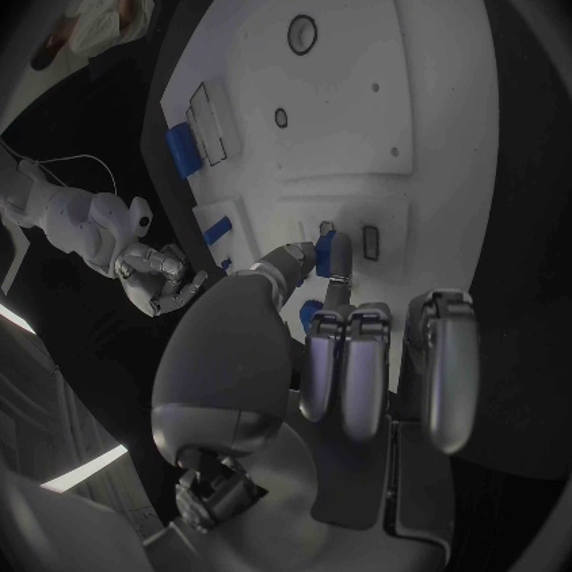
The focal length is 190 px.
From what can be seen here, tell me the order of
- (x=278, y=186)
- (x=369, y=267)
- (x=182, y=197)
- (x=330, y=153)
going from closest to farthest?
1. (x=330, y=153)
2. (x=369, y=267)
3. (x=278, y=186)
4. (x=182, y=197)

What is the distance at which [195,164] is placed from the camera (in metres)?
0.21

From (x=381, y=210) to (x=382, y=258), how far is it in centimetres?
3.0

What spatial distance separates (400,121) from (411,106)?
0.01 meters

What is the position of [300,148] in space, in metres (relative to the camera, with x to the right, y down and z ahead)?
(0.010, -0.080, 0.120)

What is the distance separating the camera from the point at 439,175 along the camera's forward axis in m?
0.08

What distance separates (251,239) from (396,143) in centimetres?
18.2

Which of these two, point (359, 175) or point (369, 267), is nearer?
point (359, 175)

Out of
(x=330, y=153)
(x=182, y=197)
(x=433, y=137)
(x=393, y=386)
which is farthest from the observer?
(x=182, y=197)

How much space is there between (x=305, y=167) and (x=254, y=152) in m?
0.06

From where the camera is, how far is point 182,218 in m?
0.41

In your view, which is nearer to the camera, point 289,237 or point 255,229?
point 289,237

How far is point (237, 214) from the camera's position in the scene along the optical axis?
0.21 metres

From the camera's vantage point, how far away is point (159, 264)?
0.24m

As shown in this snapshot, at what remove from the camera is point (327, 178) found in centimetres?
12.8

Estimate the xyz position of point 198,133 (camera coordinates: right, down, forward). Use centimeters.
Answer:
(-10.2, -14.0, 17.1)

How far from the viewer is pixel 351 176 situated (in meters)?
0.12

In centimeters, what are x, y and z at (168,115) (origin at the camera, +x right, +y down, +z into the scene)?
(-18.7, -21.3, 20.9)

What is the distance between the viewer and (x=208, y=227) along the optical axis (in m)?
0.28

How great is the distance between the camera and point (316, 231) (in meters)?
0.15

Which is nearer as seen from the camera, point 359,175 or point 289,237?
point 359,175

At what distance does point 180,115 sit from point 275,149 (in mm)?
180

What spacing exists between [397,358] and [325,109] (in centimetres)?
20.0
